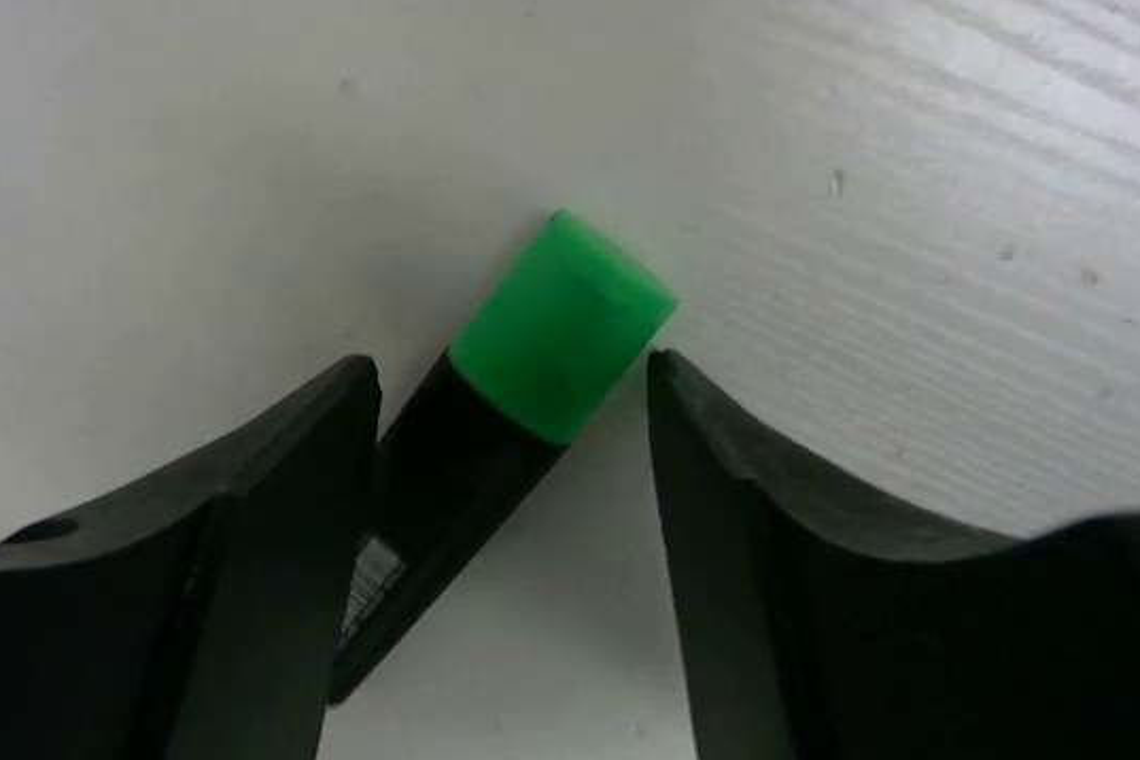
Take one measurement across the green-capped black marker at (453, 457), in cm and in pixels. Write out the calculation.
Real size ≈ 2.7 cm
Endpoints: (399, 414), (515, 506)
Size in the image = √((515 − 399)² + (506 − 414)²) = 148 px
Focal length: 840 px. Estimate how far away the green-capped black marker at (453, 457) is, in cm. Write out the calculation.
Distance from the camera = focal length × real size ÷ size in the image = 840 × 2.7 ÷ 148 = 15.3 cm
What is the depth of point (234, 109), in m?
0.160
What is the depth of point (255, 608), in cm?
8.8
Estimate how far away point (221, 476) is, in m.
0.090
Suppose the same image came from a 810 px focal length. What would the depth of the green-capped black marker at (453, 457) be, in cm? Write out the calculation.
Distance from the camera = focal length × real size ÷ size in the image = 810 × 2.7 ÷ 148 = 14.8 cm
